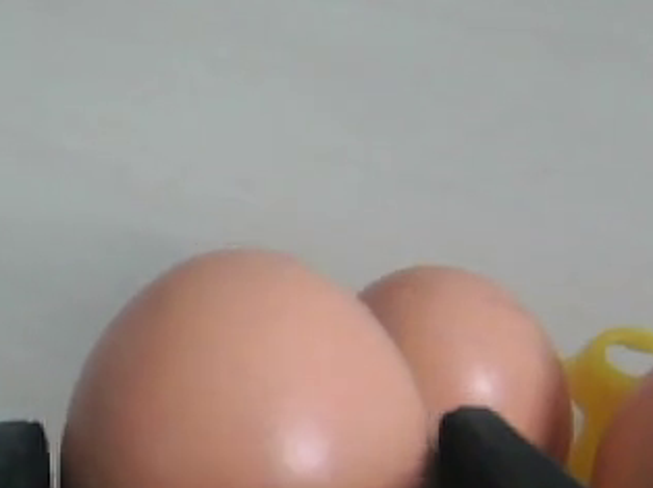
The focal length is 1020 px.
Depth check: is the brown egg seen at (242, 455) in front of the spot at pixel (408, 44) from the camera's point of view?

yes

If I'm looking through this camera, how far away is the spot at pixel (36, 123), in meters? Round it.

0.33 meters

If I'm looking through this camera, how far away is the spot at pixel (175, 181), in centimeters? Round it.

31 centimeters

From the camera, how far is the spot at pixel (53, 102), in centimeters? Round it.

34 centimeters

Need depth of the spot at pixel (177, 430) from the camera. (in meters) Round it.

0.10 meters

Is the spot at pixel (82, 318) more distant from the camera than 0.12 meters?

yes

